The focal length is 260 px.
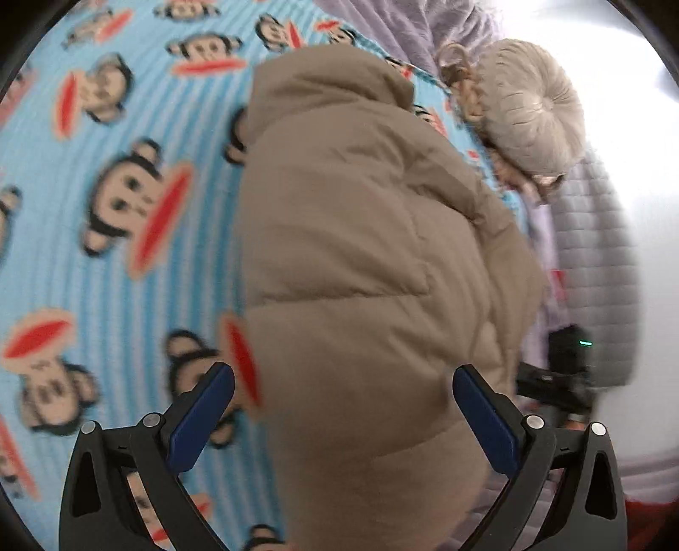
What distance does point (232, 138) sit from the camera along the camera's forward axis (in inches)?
6.17

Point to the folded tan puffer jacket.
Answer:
[365, 263]

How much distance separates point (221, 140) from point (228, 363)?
0.153m

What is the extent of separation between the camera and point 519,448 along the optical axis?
0.052m

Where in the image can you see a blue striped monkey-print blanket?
(106,191)

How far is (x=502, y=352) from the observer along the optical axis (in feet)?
0.477

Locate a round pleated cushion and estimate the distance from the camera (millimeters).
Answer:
(526,110), 359 millimeters

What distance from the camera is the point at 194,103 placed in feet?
0.446

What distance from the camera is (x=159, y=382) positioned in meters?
0.120

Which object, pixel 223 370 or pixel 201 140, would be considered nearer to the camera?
pixel 223 370

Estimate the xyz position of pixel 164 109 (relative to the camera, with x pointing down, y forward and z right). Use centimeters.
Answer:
(-12.8, 12.1, -12.7)

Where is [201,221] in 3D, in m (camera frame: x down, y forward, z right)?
(-0.043, 0.144, -0.088)

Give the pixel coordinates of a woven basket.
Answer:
(461,81)

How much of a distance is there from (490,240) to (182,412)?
0.189 meters

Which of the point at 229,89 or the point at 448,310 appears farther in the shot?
the point at 229,89

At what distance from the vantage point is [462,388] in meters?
0.097

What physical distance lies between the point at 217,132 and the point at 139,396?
0.600 feet

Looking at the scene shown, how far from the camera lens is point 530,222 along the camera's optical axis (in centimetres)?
53.6

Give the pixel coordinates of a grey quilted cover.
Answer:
(594,254)

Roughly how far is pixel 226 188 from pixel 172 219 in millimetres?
43

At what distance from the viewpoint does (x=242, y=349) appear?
15.7 cm
